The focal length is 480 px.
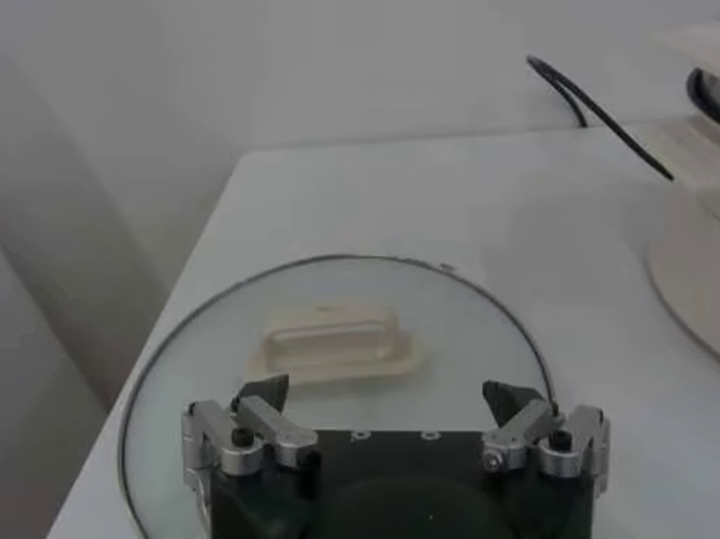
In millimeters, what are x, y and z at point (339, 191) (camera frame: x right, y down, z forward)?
(-24, -90, 555)

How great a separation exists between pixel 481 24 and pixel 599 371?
16.65 inches

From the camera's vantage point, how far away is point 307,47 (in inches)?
22.60

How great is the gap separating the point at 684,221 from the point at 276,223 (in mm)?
363

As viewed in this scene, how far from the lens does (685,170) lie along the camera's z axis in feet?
0.94

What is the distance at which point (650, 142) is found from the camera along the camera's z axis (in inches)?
12.57

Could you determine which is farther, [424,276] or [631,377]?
[424,276]

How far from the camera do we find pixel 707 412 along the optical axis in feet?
0.99

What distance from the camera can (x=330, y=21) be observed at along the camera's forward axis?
556 mm

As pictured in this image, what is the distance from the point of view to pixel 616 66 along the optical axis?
58.6 centimetres

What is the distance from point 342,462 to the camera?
0.487ft

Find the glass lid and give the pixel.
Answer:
(330, 315)

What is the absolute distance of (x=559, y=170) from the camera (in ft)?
1.83

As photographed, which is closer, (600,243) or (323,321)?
(323,321)

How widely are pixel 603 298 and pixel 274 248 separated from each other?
297 millimetres

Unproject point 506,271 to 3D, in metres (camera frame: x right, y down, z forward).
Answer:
(0.129, 0.002, 0.424)

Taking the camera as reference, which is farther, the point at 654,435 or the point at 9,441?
the point at 9,441

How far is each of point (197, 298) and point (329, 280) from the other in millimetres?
116
